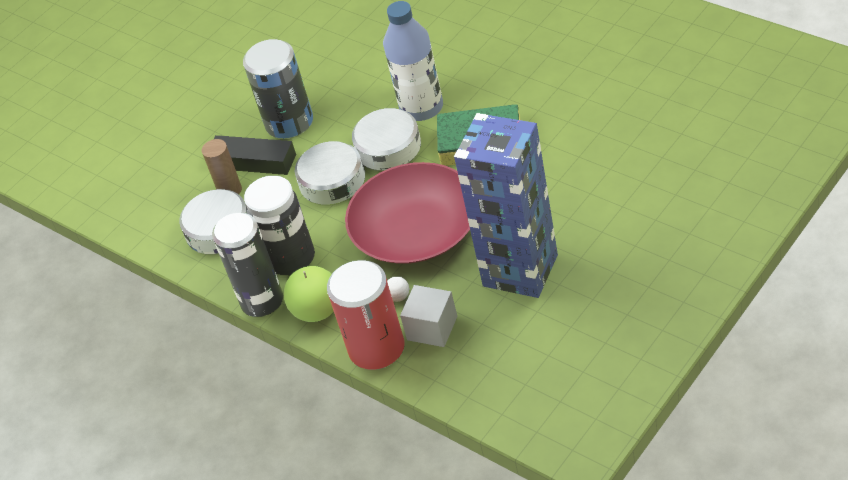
Need to know the nearer one: the spot at column 250, row 350 or the cylinder seen at column 221, row 166.
=> The cylinder seen at column 221, row 166.
Give me the depth of the bowl seen at column 408, row 213. [metres]
=> About 1.92m.
what depth is the can seen at column 386, row 138 at
[metres]
=> About 1.97m.
Depth estimate for the bottle seen at column 411, row 64, please. [metres]
=> About 1.96m.
Is distance camera to the spot at column 583, row 29 smaller than 1m? (Y/N)
=> N.
Less than 1.7m from the camera: is that where the spot at column 27, row 322 is? (Y/N)
=> N.
I'm trying to figure out if the spot at column 355, row 170 or the spot at column 177, row 345 is closer to the camera. Which?
=> The spot at column 355, row 170.
